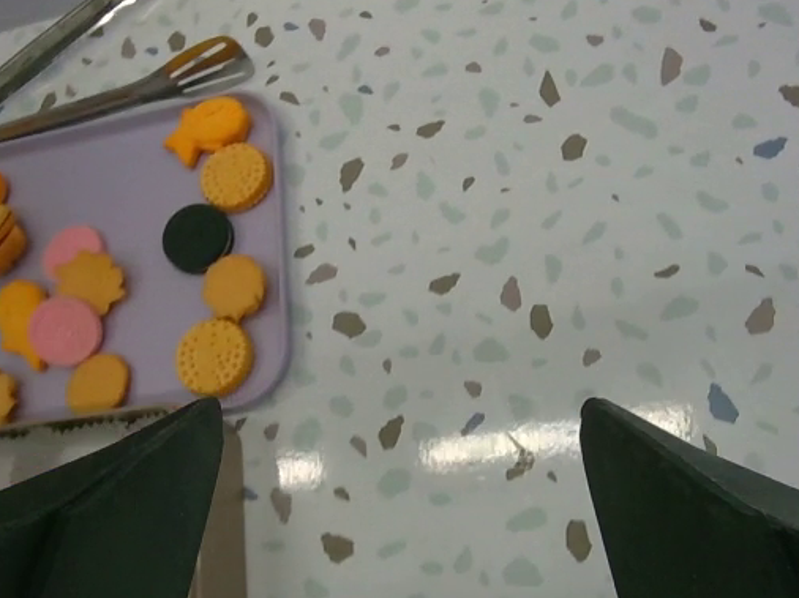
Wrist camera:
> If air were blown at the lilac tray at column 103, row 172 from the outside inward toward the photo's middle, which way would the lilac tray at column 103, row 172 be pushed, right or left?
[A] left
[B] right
B
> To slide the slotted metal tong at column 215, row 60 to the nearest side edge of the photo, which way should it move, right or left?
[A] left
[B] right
A
